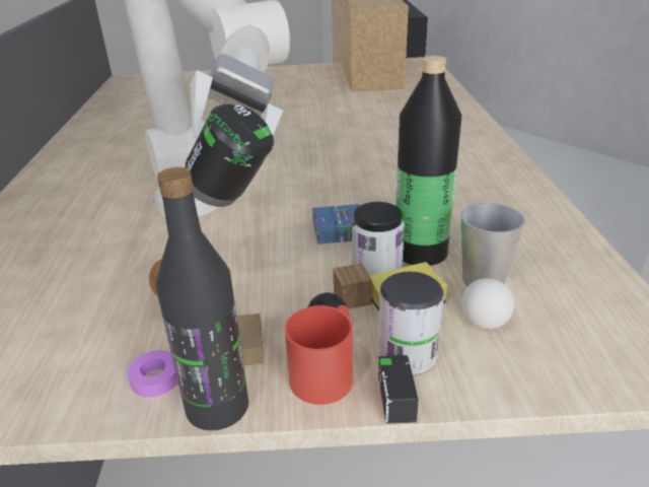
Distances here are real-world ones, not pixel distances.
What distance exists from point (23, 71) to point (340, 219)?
2.950ft

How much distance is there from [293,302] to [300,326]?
0.143m

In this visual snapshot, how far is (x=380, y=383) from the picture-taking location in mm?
667

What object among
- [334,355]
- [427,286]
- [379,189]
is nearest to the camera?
[334,355]

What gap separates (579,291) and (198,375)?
0.563 meters

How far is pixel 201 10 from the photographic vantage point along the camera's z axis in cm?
89.1

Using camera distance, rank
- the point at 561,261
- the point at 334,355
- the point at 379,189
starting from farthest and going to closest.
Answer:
1. the point at 379,189
2. the point at 561,261
3. the point at 334,355

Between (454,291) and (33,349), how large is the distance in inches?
23.67

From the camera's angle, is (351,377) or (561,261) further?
(561,261)

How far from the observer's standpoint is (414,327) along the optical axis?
0.653 m

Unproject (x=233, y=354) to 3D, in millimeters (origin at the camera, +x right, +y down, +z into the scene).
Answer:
(-97, 119, 597)

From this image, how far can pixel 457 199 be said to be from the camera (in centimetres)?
108.5

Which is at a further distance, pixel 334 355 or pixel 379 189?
pixel 379 189

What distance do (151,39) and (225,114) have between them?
0.388m

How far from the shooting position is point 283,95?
167.9 cm

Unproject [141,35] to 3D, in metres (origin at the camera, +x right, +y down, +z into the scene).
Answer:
(-0.314, -0.357, 0.951)

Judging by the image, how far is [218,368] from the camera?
587 millimetres

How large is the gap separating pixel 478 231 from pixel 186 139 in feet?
1.761

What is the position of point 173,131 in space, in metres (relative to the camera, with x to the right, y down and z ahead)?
(-0.269, -0.200, 0.995)

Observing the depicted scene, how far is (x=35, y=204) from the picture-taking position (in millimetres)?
1125

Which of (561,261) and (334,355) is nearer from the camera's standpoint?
(334,355)

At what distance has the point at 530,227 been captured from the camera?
0.988m

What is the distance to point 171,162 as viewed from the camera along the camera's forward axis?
39.10 inches
